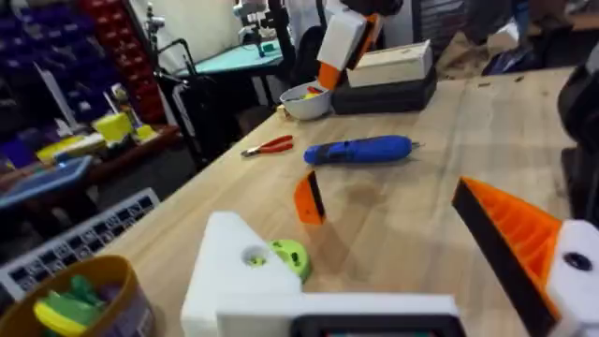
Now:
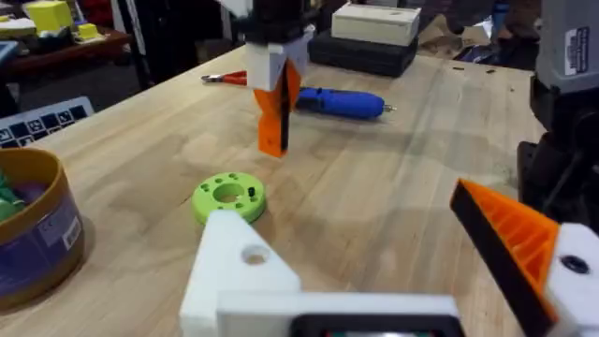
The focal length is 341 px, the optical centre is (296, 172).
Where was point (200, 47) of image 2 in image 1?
[241, 118]
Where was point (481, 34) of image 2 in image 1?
[507, 38]
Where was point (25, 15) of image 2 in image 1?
[95, 130]
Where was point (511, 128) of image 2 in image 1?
[551, 137]
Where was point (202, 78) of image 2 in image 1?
[241, 153]
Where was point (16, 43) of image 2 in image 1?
[90, 157]
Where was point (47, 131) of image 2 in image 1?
[122, 224]
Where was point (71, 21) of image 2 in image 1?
[131, 127]
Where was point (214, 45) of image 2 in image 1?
[253, 112]
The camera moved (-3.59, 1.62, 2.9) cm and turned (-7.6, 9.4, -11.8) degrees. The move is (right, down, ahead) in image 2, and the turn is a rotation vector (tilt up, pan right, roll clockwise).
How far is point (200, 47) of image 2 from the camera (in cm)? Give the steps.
In image 1: (241, 118)
Lens distortion: small
Corrected for the turn = (241, 118) rotated by (7.6, -9.4, 11.8) degrees = (197, 50)
Parallax in x = 197 - 200 = -3 px, too small to triangulate
Depth ≈ 252.0 cm
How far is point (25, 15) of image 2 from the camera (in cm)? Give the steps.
In image 1: (95, 130)
Lens distortion: small
Corrected for the turn = (95, 130) rotated by (7.6, -9.4, 11.8) degrees = (22, 21)
Parallax in y = 21 - 15 = 6 px, too small to triangulate
Depth ≈ 180.5 cm
